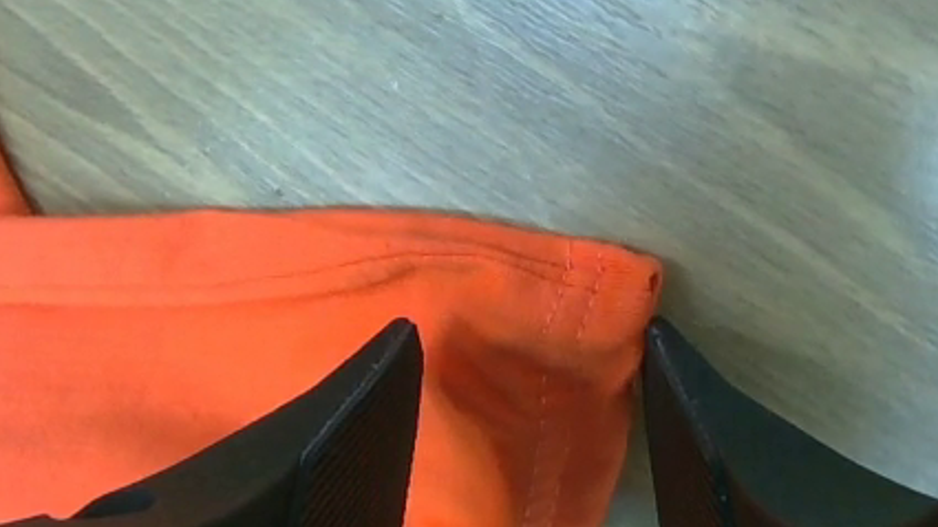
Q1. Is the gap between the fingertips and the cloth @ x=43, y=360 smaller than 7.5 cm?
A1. no

